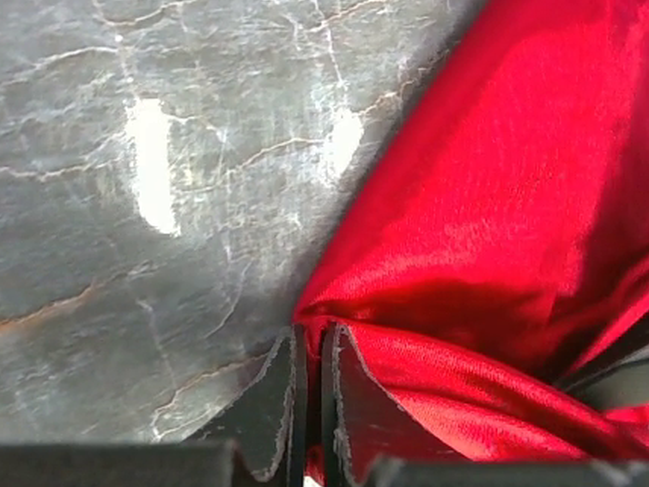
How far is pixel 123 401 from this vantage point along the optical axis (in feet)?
0.43

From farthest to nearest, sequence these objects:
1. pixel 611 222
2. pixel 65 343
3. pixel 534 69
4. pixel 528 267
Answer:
pixel 611 222, pixel 528 267, pixel 534 69, pixel 65 343

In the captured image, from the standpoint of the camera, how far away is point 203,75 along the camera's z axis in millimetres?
122

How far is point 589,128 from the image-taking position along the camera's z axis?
185 mm

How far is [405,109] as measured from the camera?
0.506ft

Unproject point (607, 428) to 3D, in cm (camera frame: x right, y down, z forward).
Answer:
(9.9, 6.5, 20.5)

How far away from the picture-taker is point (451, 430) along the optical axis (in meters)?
0.17

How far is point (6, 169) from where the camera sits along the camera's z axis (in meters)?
0.11

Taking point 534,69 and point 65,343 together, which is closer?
point 65,343

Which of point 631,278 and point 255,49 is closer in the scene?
point 255,49

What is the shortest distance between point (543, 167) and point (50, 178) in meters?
0.13

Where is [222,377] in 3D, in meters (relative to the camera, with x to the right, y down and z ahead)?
(-0.025, 0.033, 0.144)

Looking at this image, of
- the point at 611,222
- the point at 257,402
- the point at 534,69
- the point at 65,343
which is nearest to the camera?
the point at 257,402

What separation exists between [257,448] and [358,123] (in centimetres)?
9.2

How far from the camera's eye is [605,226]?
0.21m

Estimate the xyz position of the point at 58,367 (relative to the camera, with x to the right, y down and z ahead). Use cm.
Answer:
(-5.5, 2.6, 12.1)

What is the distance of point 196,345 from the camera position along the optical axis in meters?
0.14

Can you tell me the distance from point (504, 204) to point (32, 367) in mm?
127

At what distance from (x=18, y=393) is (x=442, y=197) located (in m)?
0.11

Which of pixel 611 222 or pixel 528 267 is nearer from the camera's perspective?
pixel 528 267

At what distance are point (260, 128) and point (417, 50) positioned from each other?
0.157ft

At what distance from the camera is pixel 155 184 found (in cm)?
12.3

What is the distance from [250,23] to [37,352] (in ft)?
0.26
